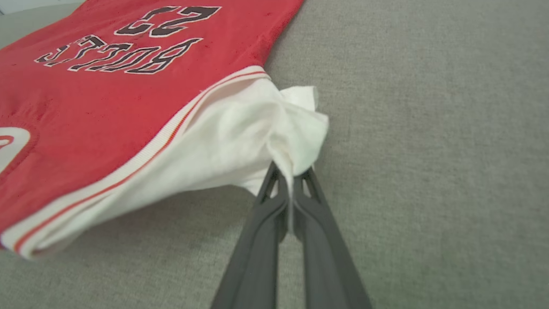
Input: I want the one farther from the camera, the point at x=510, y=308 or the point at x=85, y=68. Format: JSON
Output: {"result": "point at x=85, y=68"}
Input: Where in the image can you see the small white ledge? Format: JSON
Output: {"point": null}
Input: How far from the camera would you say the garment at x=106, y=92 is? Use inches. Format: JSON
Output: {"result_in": 8.5}
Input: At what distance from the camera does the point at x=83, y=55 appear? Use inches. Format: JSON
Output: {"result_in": 10.3}
